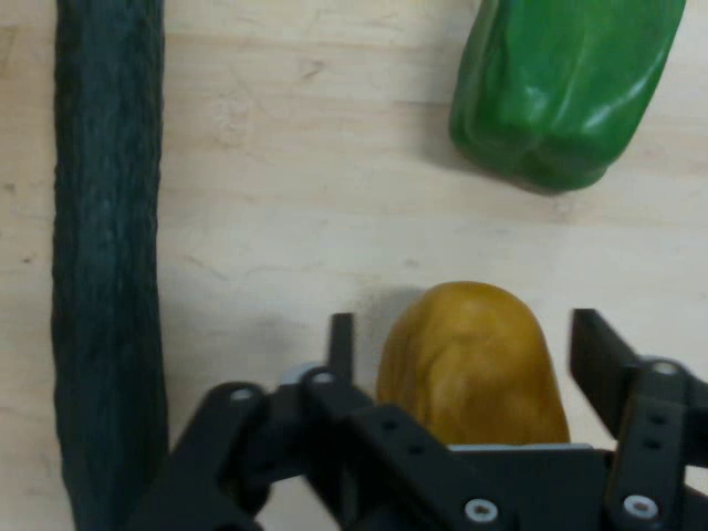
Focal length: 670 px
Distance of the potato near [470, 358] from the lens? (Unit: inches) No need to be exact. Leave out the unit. 7
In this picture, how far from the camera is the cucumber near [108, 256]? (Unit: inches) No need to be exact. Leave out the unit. 9
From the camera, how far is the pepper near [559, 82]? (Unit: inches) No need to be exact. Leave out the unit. 9
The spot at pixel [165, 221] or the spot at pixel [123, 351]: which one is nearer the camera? spot at pixel [123, 351]
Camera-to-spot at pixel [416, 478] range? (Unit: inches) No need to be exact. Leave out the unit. 4
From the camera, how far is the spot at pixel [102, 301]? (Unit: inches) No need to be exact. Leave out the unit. 9
